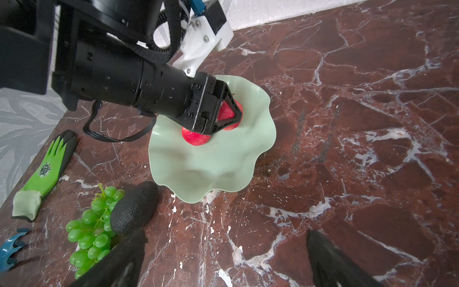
Operator: To move the avocado farther from the middle of the picture, which way would it have to go, right or left?
A: left
B: right
Robot: A
Operator: Relative to the avocado, is a rightward gripper move in the camera view a move toward or away from it?
A: toward
B: away from
Robot: B
